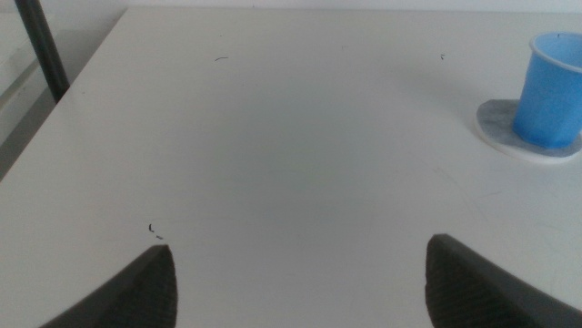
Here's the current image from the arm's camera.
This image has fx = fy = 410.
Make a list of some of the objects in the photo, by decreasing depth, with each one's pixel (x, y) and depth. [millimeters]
round gray coaster: [494, 118]; 361 mm
blue plastic cup: [548, 115]; 316 mm

